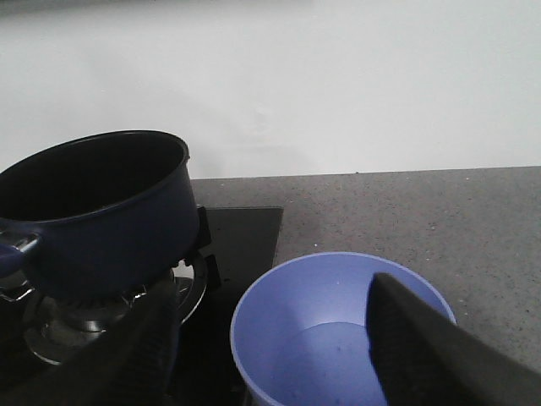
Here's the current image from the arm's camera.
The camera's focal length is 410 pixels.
[request] How much farther forward along the approach axis is the pot at 59,226 than the fingertips? No need to be exact.
[reply] 17 cm
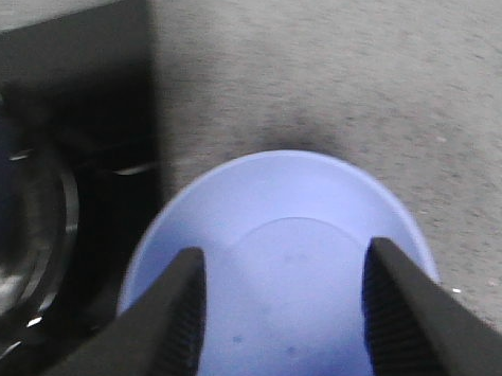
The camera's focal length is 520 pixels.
[request] How much farther forward along the approach axis is the blue bowl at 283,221 than the fingertips? No need to be exact.
[reply] 18 cm
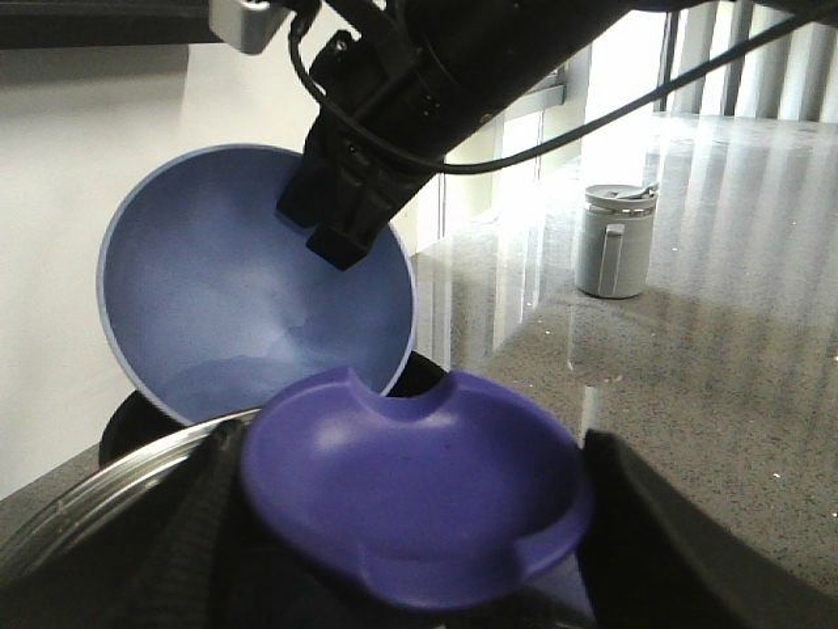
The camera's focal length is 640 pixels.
[request] How much farther forward along the approach axis is the bowl at 219,308 than the fingertips? No need to be exact.
[reply] 20 cm
